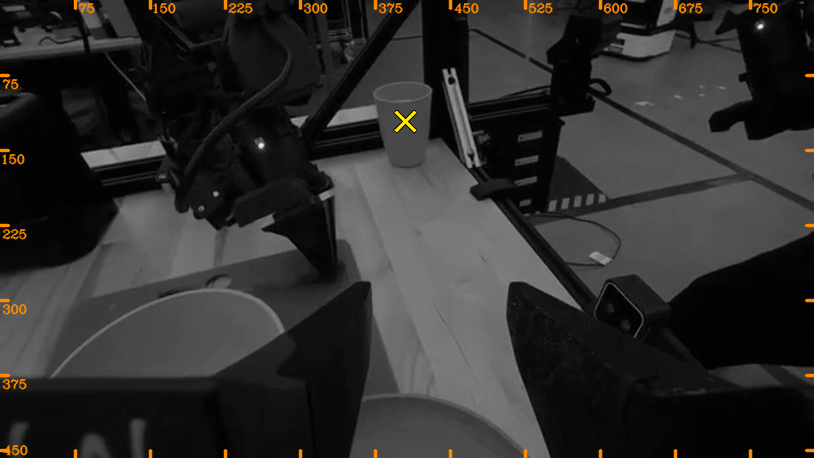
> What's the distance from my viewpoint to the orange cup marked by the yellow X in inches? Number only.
22.0
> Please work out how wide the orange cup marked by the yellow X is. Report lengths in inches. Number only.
2.7
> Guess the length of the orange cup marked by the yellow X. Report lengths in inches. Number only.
4.8
